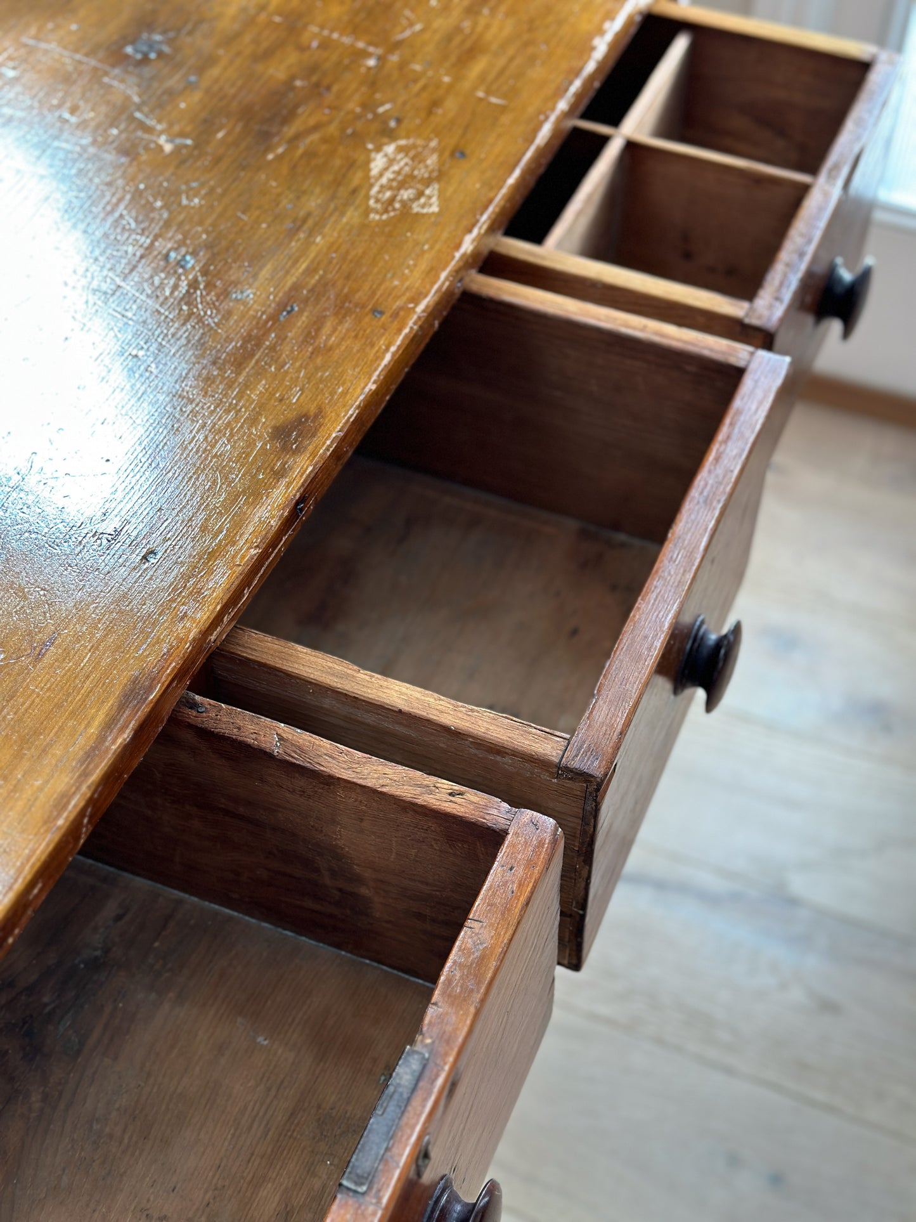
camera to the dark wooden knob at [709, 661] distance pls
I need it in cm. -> 81.2cm
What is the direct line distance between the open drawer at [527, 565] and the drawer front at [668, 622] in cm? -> 23.6cm
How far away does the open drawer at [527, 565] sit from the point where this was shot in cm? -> 98.1cm
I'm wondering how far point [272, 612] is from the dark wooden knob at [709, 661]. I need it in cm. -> 23.5cm
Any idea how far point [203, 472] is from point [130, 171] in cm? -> 17.7cm
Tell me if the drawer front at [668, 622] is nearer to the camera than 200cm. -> yes
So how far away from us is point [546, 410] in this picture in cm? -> 93.3cm
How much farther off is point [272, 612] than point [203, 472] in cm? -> 21.4cm
